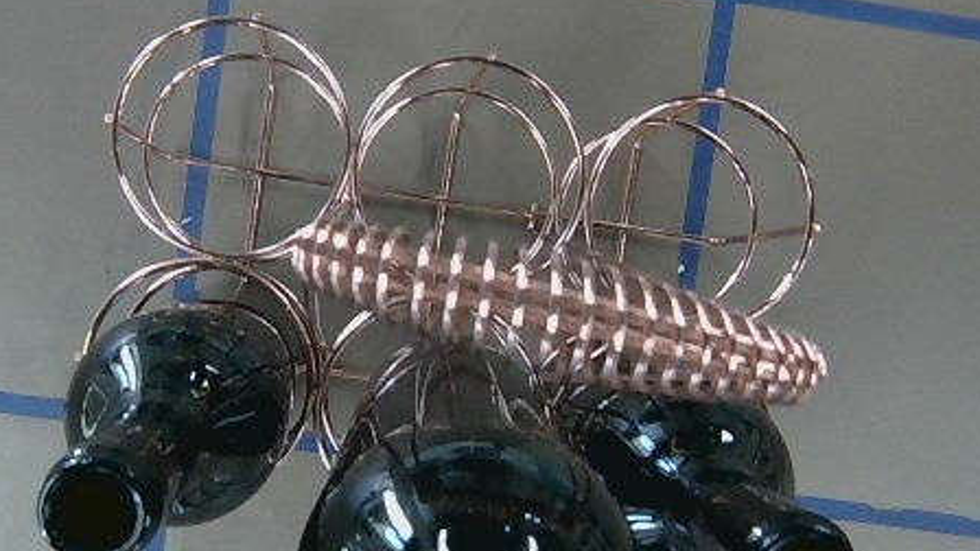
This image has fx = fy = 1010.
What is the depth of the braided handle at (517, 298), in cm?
17.3
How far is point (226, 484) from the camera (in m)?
0.310
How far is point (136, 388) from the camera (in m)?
0.308
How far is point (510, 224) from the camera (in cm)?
48.0
